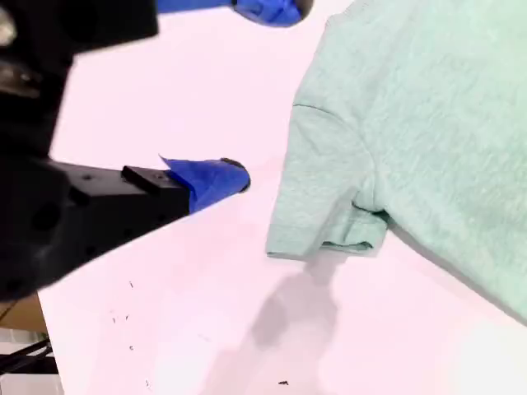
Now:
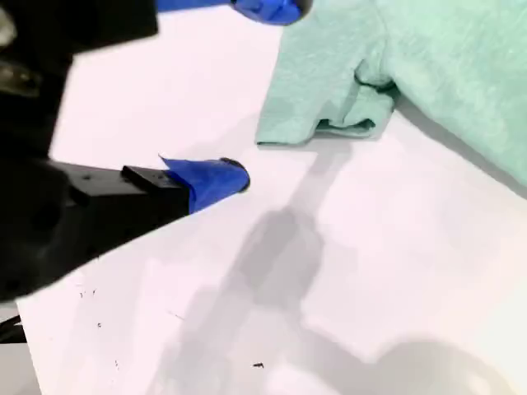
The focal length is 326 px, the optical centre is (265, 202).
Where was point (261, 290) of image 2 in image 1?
[284, 311]
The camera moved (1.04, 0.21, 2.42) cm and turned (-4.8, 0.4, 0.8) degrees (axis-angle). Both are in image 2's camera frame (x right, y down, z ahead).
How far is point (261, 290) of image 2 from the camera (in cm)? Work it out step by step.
Match in image 1: (284, 311)
Lens distortion: small
Without the rotation = (284, 311) rotated by (4.8, -0.4, -0.8) degrees = (283, 281)
Shift in x = 283 - 261 = 22 px
Pixels from centre = 283 - 265 = 18 px
Depth = (focal length * move right - pixels from centre * move ahead) / shift = (326 * 1.04 - 18 * 2.42) / 22 = (339.04 - 43.56) / 22 = 295.48 / 22 = 13.4 cm
